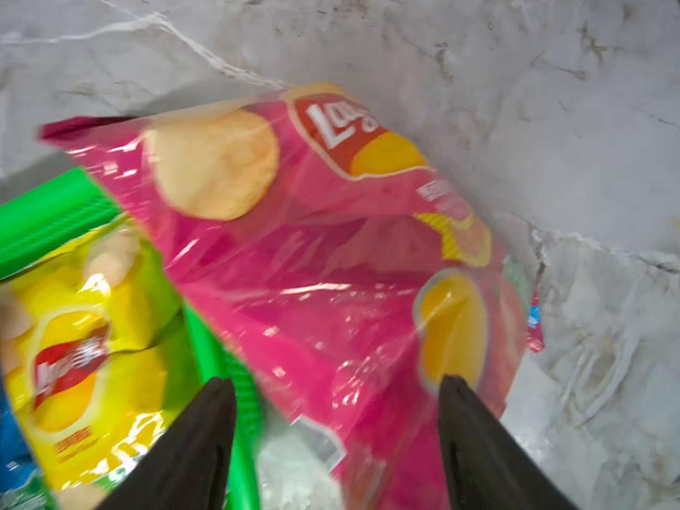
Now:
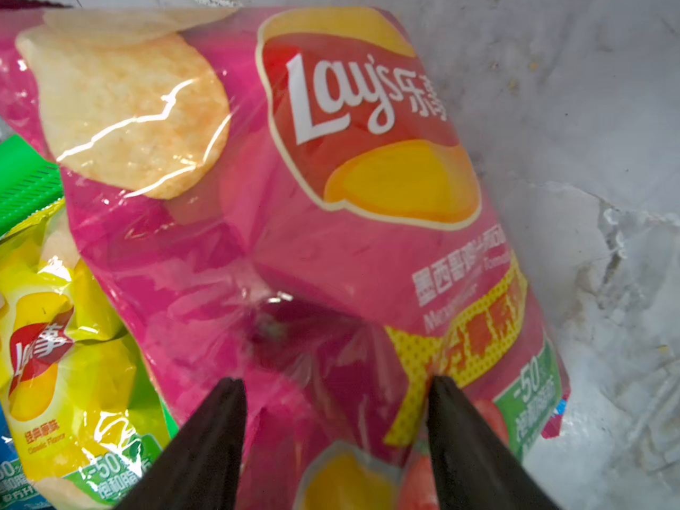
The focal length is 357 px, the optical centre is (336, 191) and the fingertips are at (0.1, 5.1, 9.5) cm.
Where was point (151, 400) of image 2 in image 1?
[181, 398]
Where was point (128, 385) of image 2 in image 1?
[160, 389]
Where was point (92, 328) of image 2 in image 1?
[130, 339]
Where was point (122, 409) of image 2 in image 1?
[157, 410]
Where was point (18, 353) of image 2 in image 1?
[42, 373]
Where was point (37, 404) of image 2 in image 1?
[70, 413]
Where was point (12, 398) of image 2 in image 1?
[39, 413]
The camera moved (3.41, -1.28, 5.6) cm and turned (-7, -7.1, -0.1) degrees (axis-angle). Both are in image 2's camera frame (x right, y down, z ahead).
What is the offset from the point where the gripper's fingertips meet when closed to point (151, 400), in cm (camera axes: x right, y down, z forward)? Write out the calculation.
Same point in image 1: (181, 398)
Lens distortion: small
Corrected for the turn = (181, 398) rotated by (7, 7.1, 0.1) degrees = (238, 336)
Shift in x = 238 − 151 = 87 px
Pixels from centre = 238 − 336 = -98 px
Depth = (focal length × move right − pixels from centre × move ahead) ÷ shift = (357 × 3.41 − (-98) × 5.6) ÷ 87 = (1217.37 − (-548.8)) ÷ 87 = 1766.17 ÷ 87 = 20.3 cm
Right of the camera ≈ -10.6 cm
Down from the camera ≈ 11.1 cm
From the fingertips = (right, down, depth) − fingertips = (-10.6, 11.1, 20.3) − (0.1, 5.1, 9.5) = (-10.7, 6.0, 10.8) cm
Between the fingers? no
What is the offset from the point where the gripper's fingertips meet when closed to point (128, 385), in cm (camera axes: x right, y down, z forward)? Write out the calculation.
Same point in image 1: (160, 389)
Lens distortion: small
Corrected for the turn = (160, 389) rotated by (7, 7.1, 0.1) degrees = (220, 327)
Shift in x = 220 − 128 = 92 px
Pixels from centre = 220 − 336 = -116 px
Depth = (focal length × move right − pixels from centre × move ahead) ÷ shift = (357 × 3.41 − (-116) × 5.6) ÷ 92 = (1217.37 − (-649.6)) ÷ 92 = 1866.97 ÷ 92 = 20.3 cm
Right of the camera ≈ -11.9 cm
Down from the camera ≈ 10.3 cm
From the fingertips = (right, down, depth) − fingertips = (-11.9, 10.3, 20.3) − (0.1, 5.1, 9.5) = (-12.0, 5.2, 10.8) cm
Between the fingers? no
